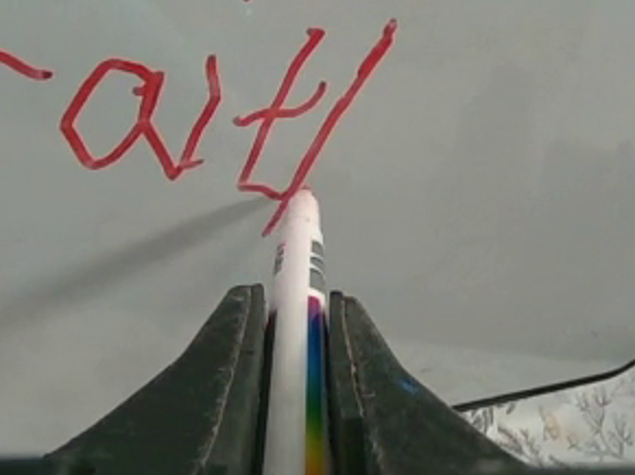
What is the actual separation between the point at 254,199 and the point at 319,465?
4.73 inches

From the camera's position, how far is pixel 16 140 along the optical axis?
0.167m

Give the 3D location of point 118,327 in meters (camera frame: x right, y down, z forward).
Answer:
(-0.052, 0.023, 0.223)

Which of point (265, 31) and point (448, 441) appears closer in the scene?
point (448, 441)

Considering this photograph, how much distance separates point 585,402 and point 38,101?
1.367ft

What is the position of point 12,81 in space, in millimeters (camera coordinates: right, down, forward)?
(-57, -29, 158)

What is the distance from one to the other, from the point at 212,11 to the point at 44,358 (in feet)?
0.333

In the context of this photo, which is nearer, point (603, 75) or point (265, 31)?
point (265, 31)

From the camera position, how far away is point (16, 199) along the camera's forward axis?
17.8 centimetres

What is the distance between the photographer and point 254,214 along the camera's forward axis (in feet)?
0.718

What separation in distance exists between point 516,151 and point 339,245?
0.198ft

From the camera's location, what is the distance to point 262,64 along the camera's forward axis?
0.607 feet

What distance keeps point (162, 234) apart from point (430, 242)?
96mm

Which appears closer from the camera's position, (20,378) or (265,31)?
(265,31)

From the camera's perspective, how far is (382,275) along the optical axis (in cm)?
26.9

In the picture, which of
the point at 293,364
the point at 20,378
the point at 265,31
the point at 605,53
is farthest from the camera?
the point at 605,53

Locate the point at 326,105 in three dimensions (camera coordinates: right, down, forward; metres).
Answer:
(0.002, -0.031, 0.203)

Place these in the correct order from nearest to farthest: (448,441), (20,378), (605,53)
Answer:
(448,441), (20,378), (605,53)

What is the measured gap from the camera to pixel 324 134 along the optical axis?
0.210m

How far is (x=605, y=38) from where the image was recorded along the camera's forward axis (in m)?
0.236

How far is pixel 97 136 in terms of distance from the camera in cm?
17.7

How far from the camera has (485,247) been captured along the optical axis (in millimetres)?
287

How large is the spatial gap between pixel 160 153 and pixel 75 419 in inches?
3.66
